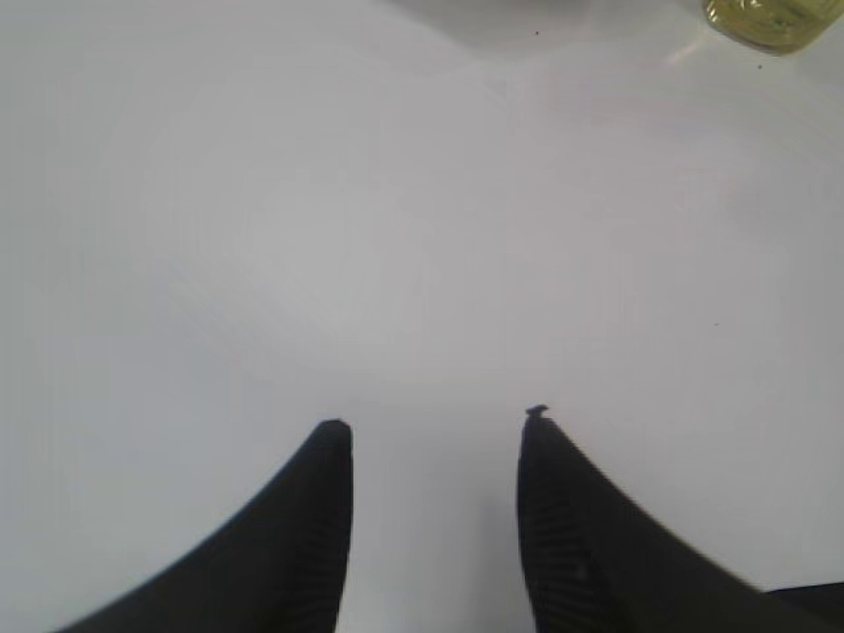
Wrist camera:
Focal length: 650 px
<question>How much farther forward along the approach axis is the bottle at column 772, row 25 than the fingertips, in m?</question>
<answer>0.249 m</answer>
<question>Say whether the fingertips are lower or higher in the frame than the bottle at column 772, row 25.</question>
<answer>lower</answer>
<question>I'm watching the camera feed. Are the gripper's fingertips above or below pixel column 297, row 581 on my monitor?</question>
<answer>above</answer>
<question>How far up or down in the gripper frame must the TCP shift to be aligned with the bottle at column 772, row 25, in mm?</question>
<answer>81 mm up</answer>
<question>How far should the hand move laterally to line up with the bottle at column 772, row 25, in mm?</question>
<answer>168 mm right</answer>
